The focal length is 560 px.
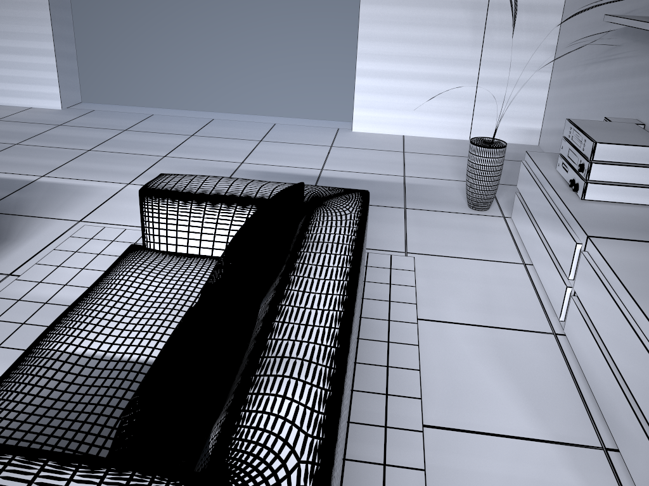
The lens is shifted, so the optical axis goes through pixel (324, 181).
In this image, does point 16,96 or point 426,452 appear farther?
point 16,96

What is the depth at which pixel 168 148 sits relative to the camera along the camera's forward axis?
443 centimetres

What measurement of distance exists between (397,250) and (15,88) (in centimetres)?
439

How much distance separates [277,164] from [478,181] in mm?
1515

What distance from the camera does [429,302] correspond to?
2.49m

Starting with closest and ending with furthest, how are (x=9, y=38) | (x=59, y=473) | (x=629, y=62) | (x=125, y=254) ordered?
(x=59, y=473) < (x=125, y=254) < (x=629, y=62) < (x=9, y=38)

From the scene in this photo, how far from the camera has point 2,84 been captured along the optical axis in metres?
5.43

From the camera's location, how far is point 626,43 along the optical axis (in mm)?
3283

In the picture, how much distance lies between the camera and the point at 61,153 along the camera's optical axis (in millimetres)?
4204

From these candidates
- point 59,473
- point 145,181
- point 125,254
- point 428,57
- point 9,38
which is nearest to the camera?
point 59,473

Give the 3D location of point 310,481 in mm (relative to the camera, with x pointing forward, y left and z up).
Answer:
(944, 23, -508)

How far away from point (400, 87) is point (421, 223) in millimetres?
1998

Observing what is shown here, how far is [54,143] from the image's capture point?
4.43 meters

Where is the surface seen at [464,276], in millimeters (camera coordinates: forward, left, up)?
(2717, -683, -467)

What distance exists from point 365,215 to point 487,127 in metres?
3.30

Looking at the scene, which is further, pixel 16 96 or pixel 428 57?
pixel 16 96

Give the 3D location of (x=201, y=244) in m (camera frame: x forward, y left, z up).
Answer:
(2.17, 0.48, -0.25)

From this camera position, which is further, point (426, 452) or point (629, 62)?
point (629, 62)

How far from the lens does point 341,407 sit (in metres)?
1.16

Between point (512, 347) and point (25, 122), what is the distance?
14.9 feet

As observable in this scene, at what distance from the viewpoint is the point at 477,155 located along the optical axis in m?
3.34

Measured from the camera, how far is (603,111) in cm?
355

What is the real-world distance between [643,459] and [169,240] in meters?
1.71
